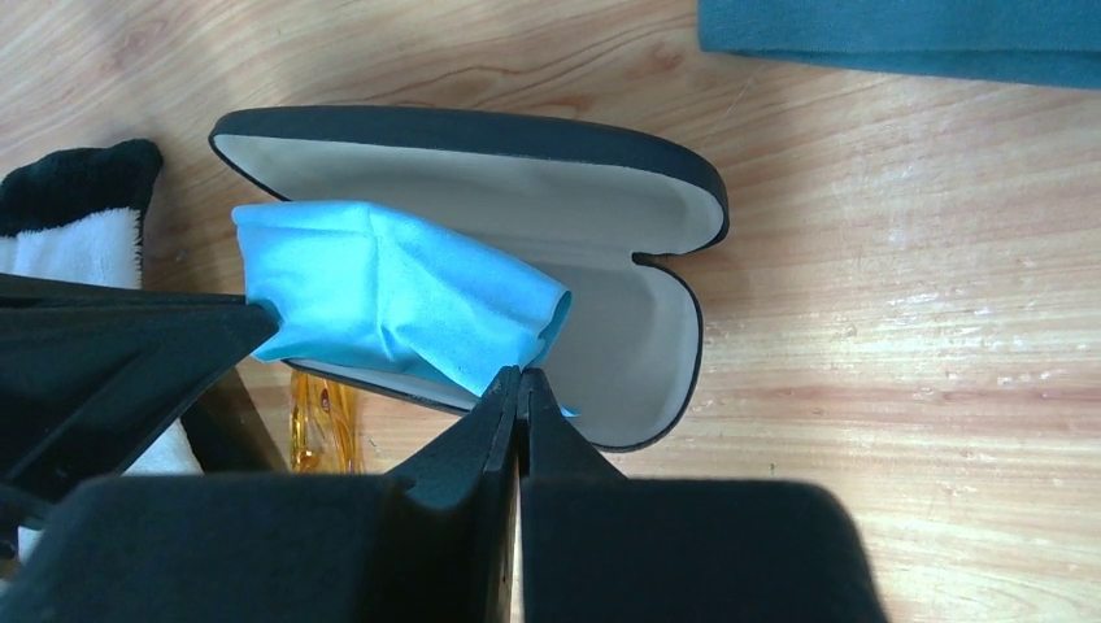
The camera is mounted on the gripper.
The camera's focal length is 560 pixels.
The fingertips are fifty-eight millimetres off the work surface.
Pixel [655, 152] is forty-three millimetres above the work surface.
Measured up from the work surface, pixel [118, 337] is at ninety-one millimetres.
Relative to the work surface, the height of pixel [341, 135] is fifty-one millimetres.
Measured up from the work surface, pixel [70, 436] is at one hundred eight millimetres.
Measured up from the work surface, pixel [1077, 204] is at zero millimetres.
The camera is one hundred seventy millimetres above the work surface.
